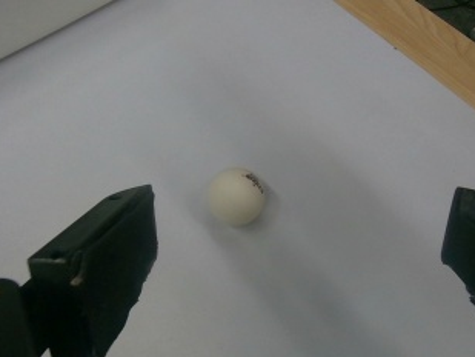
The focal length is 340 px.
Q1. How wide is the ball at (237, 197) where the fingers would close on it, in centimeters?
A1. about 3.9 centimeters

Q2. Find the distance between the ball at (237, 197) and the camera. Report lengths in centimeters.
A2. about 21.7 centimeters

